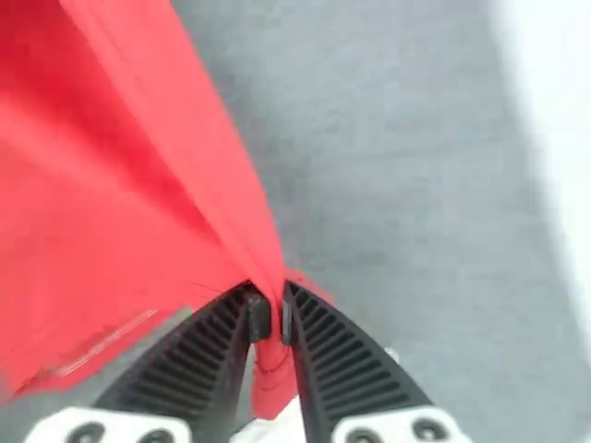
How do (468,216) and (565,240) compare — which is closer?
(468,216)

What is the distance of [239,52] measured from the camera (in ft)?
0.93

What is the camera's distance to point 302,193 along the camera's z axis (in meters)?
0.32

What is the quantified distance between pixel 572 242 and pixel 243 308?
468mm

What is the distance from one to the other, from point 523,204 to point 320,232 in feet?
0.76

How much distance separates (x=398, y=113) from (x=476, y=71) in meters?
0.09

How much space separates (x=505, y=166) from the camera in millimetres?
408

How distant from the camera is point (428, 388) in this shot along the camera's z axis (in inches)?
16.09

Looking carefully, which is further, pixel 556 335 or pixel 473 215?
pixel 556 335

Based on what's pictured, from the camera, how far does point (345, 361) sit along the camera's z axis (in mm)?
97

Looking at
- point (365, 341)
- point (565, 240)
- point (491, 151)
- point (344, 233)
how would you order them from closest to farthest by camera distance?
1. point (365, 341)
2. point (344, 233)
3. point (491, 151)
4. point (565, 240)

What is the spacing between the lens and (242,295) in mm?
124

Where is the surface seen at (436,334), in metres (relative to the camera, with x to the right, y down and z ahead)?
(0.127, 0.109, 0.402)

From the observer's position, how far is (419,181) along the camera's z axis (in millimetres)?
367

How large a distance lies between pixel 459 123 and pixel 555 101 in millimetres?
111

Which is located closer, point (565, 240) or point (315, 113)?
point (315, 113)

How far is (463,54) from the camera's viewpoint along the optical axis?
0.36 metres

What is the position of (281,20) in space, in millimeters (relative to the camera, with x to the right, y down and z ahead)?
(-16, -140, 291)

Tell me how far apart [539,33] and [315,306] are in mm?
378

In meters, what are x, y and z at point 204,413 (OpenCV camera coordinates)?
(-0.019, 0.037, 0.080)

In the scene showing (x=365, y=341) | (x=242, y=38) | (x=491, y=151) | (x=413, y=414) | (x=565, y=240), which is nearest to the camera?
(x=413, y=414)

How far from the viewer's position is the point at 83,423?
7.1cm

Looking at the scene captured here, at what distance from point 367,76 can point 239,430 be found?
0.29 metres
